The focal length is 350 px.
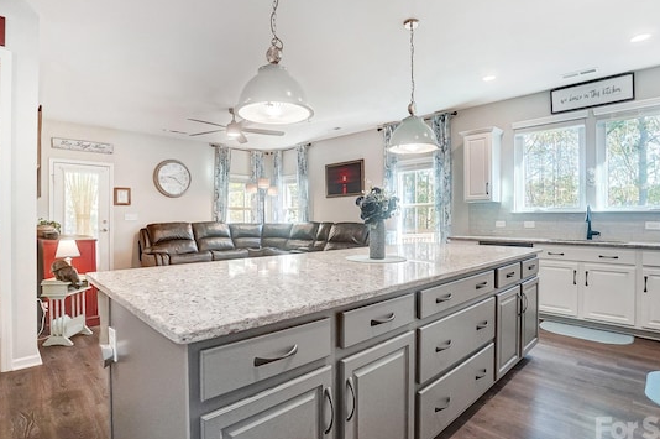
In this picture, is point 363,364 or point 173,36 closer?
point 363,364

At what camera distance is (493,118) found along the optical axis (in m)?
4.98

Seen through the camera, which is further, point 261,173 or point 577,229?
point 261,173

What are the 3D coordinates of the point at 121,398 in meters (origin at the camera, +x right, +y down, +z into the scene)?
(-0.80, 0.69, 1.34)

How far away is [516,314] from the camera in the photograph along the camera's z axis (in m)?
2.59

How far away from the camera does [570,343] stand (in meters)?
3.35

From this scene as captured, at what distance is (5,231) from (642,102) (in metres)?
6.16

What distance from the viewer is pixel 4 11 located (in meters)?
2.79

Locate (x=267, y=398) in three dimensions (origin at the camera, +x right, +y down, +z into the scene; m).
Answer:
(-0.18, 0.52, 1.01)

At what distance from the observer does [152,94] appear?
4.58 m

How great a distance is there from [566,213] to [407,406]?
153 inches

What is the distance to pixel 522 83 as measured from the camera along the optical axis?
4.27 metres

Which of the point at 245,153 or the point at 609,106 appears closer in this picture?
the point at 609,106

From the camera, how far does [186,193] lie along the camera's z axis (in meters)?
7.19

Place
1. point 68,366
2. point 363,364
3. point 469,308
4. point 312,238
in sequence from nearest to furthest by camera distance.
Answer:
1. point 363,364
2. point 469,308
3. point 68,366
4. point 312,238

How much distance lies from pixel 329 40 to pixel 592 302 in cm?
376

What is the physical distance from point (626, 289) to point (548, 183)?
157cm

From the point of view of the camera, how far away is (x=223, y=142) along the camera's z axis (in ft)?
24.5

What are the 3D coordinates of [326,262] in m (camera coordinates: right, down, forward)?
(-0.02, 0.27, 2.20)

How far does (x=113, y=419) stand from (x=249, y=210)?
6.96m

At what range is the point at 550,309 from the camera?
3983 millimetres

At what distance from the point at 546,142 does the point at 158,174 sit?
651 centimetres

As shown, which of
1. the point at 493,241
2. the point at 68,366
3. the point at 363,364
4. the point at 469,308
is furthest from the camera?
the point at 493,241
